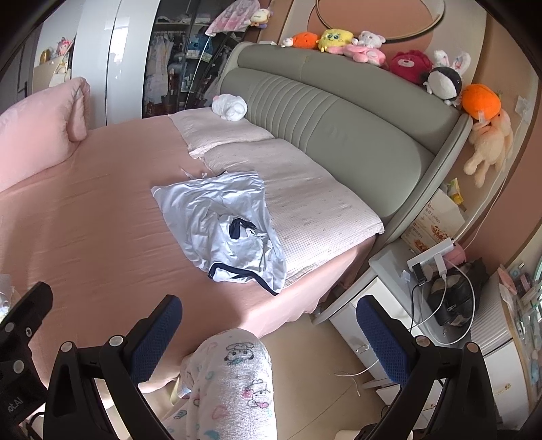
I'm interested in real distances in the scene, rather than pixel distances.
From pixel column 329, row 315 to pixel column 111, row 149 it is 1.28 m.
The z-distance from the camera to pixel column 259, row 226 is 0.56 m.
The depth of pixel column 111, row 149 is 0.75 m.
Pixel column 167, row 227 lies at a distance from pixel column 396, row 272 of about 0.69 m.
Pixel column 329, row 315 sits 0.81 m from the camera.
